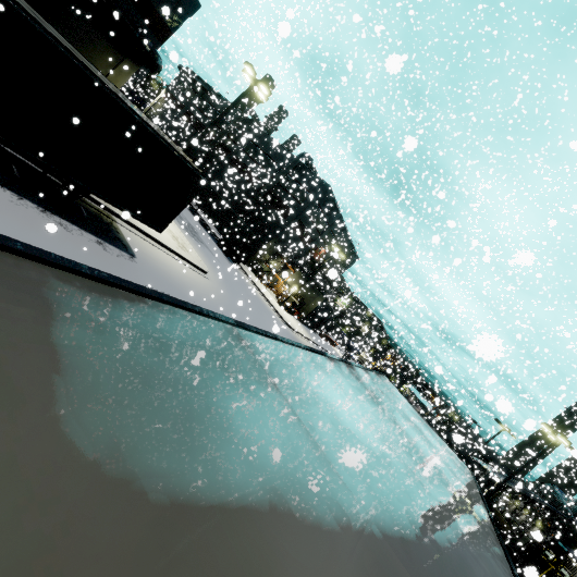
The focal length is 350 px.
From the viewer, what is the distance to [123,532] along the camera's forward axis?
2.32 feet

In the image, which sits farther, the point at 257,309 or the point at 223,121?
the point at 223,121

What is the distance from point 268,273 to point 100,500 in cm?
5101

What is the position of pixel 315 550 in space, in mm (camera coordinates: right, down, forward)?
(87, 893, 1199)

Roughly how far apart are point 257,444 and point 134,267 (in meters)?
12.8

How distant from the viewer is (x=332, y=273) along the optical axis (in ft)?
13.6

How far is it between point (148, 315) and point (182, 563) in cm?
95

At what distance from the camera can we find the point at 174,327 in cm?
160

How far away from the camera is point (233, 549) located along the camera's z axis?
912 mm

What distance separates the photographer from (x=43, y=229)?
30.0 feet

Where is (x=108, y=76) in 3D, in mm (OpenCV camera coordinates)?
(-11209, -13132, 20884)

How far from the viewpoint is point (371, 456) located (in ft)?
8.55

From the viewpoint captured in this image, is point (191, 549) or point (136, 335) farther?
point (136, 335)

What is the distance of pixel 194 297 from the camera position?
1632 cm

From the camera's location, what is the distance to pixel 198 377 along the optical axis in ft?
4.70

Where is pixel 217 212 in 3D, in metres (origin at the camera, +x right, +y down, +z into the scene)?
(-8.38, -8.79, 40.01)

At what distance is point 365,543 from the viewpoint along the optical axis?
5.00 feet

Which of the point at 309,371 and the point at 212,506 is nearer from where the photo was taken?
the point at 212,506

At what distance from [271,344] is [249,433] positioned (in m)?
1.31

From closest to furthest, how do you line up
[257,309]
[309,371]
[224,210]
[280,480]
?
[280,480], [309,371], [257,309], [224,210]

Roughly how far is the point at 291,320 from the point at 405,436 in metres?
36.9

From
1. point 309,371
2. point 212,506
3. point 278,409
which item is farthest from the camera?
point 309,371

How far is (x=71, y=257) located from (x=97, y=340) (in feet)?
32.5
